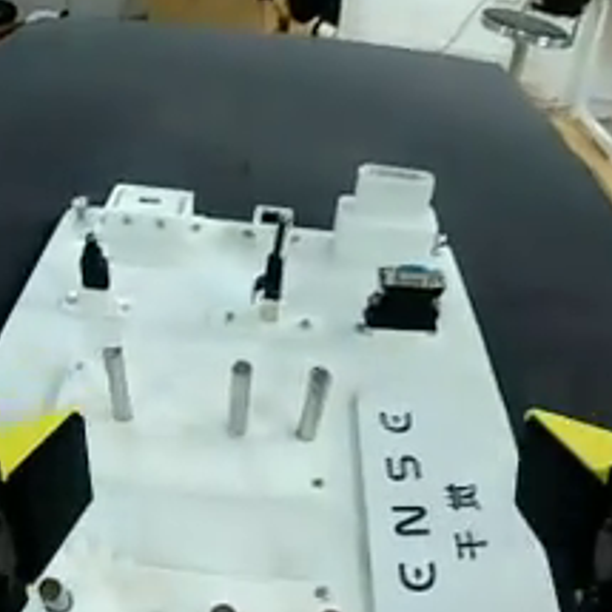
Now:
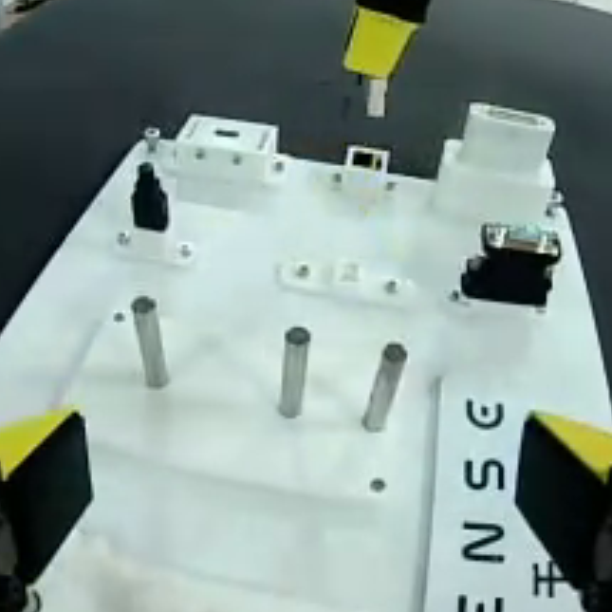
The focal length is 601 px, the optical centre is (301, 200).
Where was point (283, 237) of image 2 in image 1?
[208, 288]
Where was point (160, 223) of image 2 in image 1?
[103, 283]
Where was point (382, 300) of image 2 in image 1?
[299, 335]
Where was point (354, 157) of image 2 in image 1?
[262, 216]
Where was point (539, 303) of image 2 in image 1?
[430, 329]
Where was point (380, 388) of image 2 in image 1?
[310, 405]
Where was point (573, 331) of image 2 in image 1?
[464, 350]
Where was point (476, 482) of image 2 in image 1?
[397, 474]
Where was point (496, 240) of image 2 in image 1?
[391, 279]
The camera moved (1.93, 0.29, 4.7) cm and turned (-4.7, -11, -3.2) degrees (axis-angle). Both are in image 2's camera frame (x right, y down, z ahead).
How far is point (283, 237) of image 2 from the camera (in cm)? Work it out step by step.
In image 1: (208, 288)
Lens distortion: small
Without the rotation = (208, 288) rotated by (4.7, 11, 3.2) degrees = (321, 235)
Disparity in x = 321 - 283 = 38 px
Pixels from centre = 321 - 301 = 20 px
Depth = (focal length * move right - pixels from centre * move ahead) / disparity = (601 * 1.93 - 20 * 4.7) / 38 = (1159.93 - 94) / 38 = 1065.93 / 38 = 28.1 cm
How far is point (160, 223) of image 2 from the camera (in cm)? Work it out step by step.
In image 1: (103, 283)
Lens distortion: too large to triangulate
Depth by eye ~ 26.3 cm
